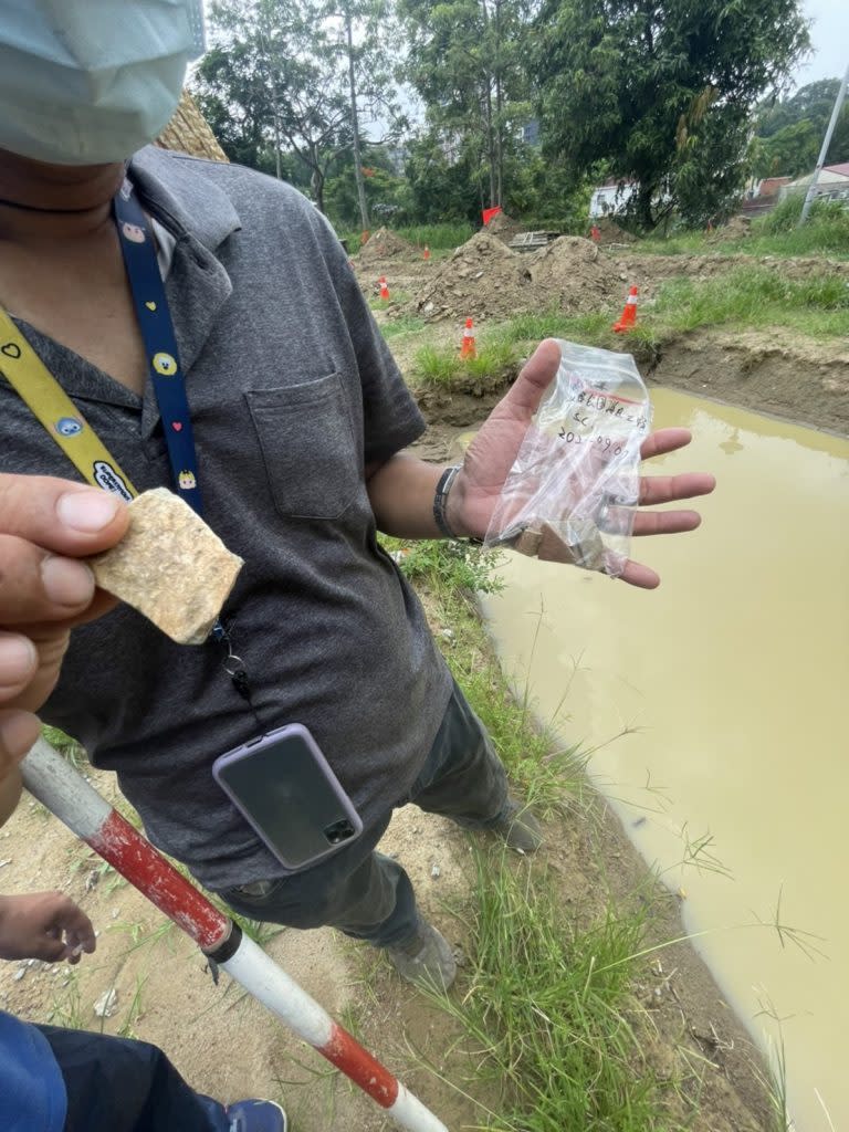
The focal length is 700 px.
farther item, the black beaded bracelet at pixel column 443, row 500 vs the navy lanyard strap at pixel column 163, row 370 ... The black beaded bracelet.
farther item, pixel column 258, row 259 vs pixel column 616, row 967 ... Pixel column 616, row 967.
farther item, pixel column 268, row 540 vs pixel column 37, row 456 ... Pixel column 268, row 540.
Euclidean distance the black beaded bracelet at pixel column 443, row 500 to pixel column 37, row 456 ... 344 mm.
